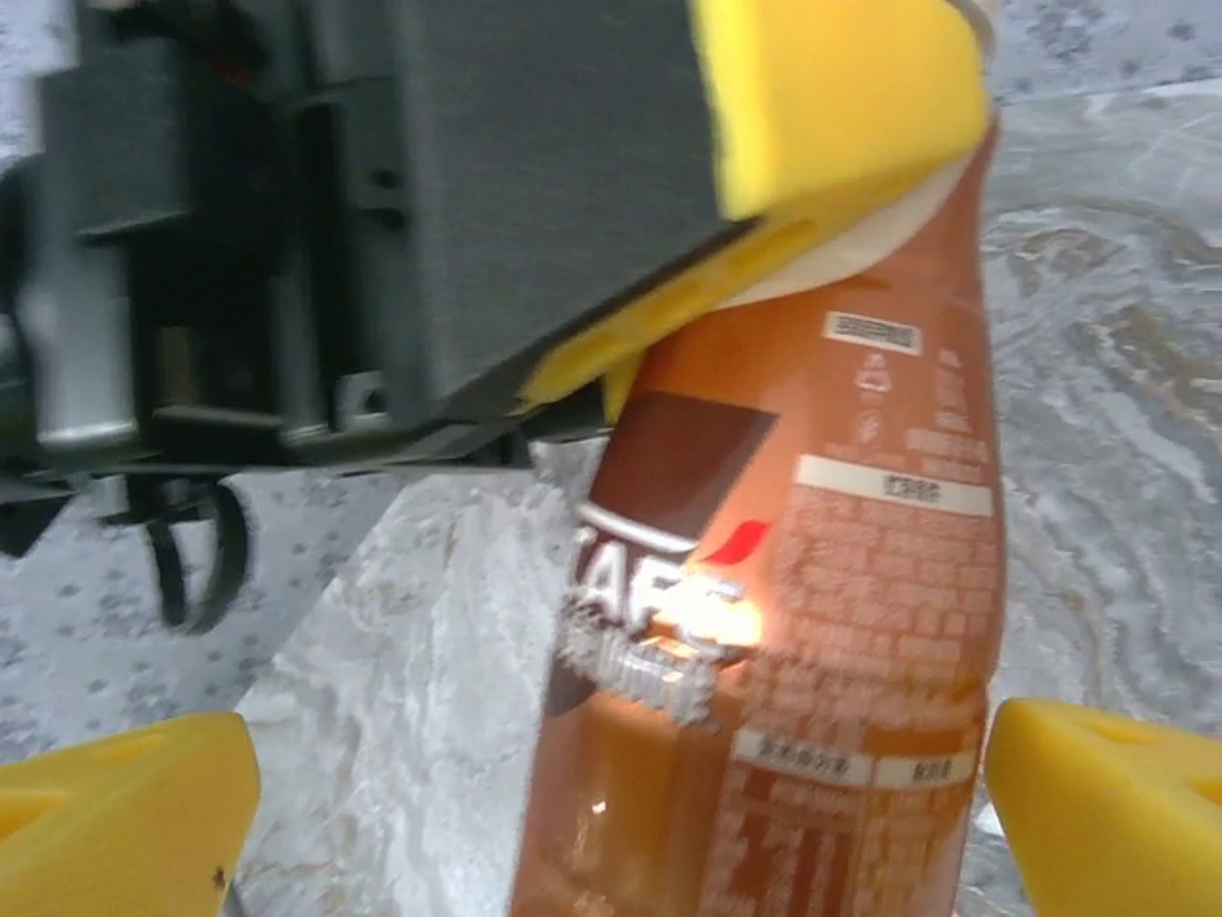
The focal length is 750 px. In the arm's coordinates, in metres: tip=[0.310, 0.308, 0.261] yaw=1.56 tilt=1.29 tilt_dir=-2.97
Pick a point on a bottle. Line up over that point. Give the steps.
Bottle: pixel (821, 633)
Spot straight below the gripper: (622, 741)
Error right in the image ≈ 0.029 m
Error up in the image ≈ 0.001 m
Image right, in the arm's axes = (cos(yaw), sin(yaw)) = (cos(1.56), sin(1.56)) = (0.011, 1.000)
Image up, in the arm's axes = (-sin(yaw), cos(yaw)) = (-1.000, 0.011)
Move = error right * image right + error up * image up = 0.029 * (0.011, 1.000) + 0.001 * (-1.000, 0.011) = (-0.001, 0.029) m
Goal = tip + move = (0.310, 0.308) + (-0.001, 0.029) = (0.309, 0.337) m
Distance to move = sqrt((-0.001)^2 + 0.029^2) = 0.029 m
Lined up before the move (within 0.02 m)? 0.029 >= 0.02, so no
